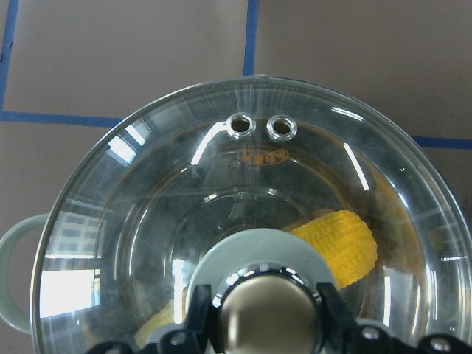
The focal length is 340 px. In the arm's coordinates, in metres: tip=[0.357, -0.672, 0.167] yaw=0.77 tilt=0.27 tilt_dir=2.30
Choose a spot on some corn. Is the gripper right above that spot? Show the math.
Corn: pixel (341, 237)
Spot straight below the gripper: (263, 302)
Offset right in the image: about 0.058 m
Offset up in the image: about 0.029 m
Image right, in the arm's axes = (cos(yaw), sin(yaw)) = (cos(0.77), sin(0.77)) = (0.718, 0.696)
Image up, in the arm's axes = (-sin(yaw), cos(yaw)) = (-0.696, 0.718)
Move = offset right * image right + offset up * image up = 0.058 * (0.718, 0.696) + 0.029 * (-0.696, 0.718) = (0.021, 0.061) m
New position = tip + move = (0.357, -0.672) + (0.021, 0.061) = (0.378, -0.611) m
Length of the move = sqrt(0.021^2 + 0.061^2) = 0.065 m
Lined up (within 0.02 m)? 0.065 >= 0.02, so no
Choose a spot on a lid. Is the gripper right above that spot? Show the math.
Lid: pixel (220, 158)
Spot straight below the gripper: (263, 302)
Offset right in the image: about -0.024 m
Offset up in the image: about 0.086 m
Image right, in the arm's axes = (cos(yaw), sin(yaw)) = (cos(0.77), sin(0.77)) = (0.718, 0.696)
Image up, in the arm's axes = (-sin(yaw), cos(yaw)) = (-0.696, 0.718)
Move = offset right * image right + offset up * image up = -0.024 * (0.718, 0.696) + 0.086 * (-0.696, 0.718) = (-0.077, 0.045) m
New position = tip + move = (0.357, -0.672) + (-0.077, 0.045) = (0.280, -0.627) m
Length of the move = sqrt((-0.077)^2 + 0.045^2) = 0.089 m
Lined up (within 0.02 m)? 0.089 >= 0.02, so no
